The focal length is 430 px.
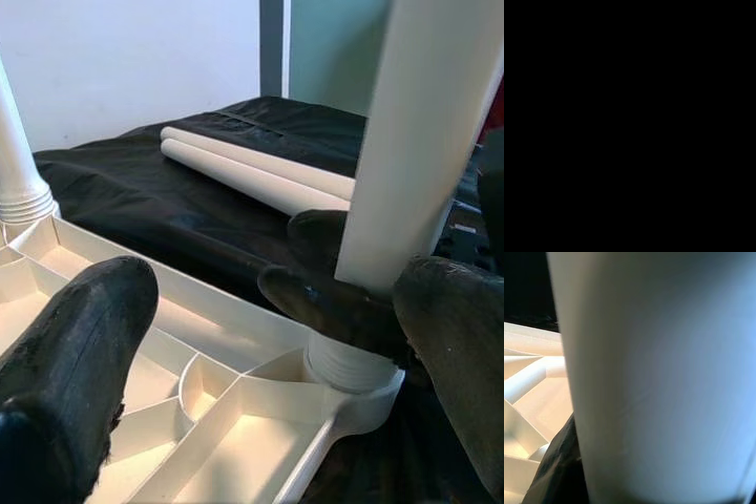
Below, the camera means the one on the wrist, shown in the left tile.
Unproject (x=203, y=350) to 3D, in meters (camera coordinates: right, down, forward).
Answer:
(-0.030, 0.060, 0.260)

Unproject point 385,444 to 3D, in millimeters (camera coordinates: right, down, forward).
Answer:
(68, 99, 218)

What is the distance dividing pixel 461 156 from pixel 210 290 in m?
0.180

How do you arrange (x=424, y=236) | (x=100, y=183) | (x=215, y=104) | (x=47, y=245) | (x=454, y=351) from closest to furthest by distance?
1. (x=454, y=351)
2. (x=424, y=236)
3. (x=47, y=245)
4. (x=100, y=183)
5. (x=215, y=104)

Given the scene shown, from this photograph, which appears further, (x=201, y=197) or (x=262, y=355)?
(x=201, y=197)

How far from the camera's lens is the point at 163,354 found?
25.9 cm

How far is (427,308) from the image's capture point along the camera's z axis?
87mm

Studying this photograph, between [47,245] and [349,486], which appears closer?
[349,486]

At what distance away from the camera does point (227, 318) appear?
0.276m

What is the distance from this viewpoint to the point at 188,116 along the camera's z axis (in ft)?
2.519

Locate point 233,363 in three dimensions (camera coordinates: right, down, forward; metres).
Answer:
(-0.011, 0.066, 0.250)

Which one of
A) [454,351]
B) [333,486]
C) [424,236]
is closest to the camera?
[454,351]

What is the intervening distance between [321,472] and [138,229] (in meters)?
0.284

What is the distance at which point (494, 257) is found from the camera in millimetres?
153

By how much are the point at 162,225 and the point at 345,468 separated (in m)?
0.276

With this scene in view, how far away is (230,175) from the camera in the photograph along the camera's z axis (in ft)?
1.626

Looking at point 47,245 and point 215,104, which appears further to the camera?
point 215,104

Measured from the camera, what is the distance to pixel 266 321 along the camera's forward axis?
0.846 feet

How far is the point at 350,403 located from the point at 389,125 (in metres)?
0.136

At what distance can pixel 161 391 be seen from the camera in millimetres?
240

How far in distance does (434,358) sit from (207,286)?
20.4cm

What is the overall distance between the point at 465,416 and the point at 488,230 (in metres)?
0.093

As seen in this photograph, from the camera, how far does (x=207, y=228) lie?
16.44 inches
